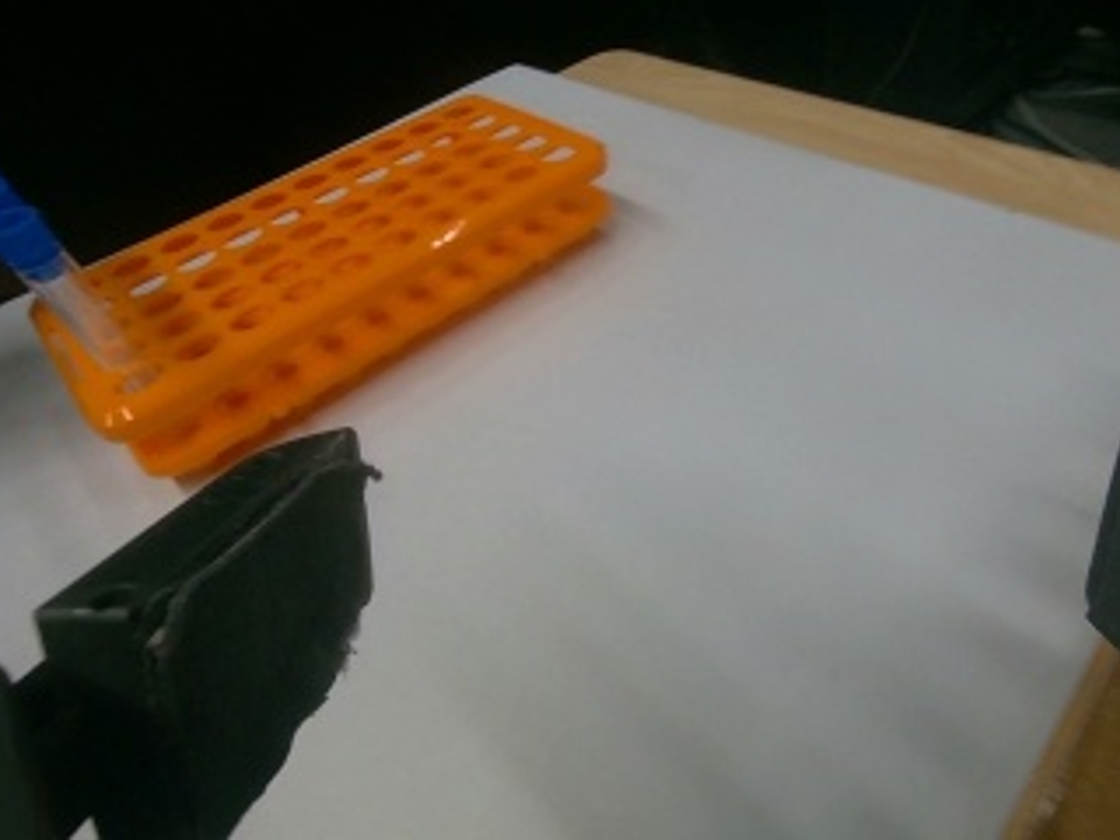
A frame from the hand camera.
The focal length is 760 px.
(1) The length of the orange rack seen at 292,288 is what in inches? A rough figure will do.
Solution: 9 inches, roughly.
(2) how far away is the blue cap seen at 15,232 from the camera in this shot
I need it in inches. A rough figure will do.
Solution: The blue cap seen at 15,232 sits about 9 inches away.
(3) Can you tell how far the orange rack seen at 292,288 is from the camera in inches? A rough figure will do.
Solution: It's roughly 12 inches from the lens.
